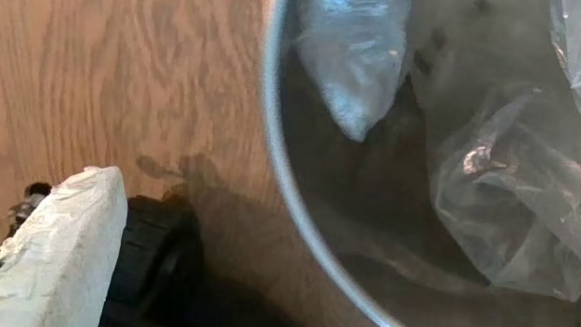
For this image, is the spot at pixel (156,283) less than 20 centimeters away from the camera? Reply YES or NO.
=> NO
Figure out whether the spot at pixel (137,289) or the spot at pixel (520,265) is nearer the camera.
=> The spot at pixel (520,265)
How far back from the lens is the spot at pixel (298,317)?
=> About 64.2 centimeters
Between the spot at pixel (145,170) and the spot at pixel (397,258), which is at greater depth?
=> The spot at pixel (145,170)
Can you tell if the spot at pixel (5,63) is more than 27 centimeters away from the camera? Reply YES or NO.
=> YES
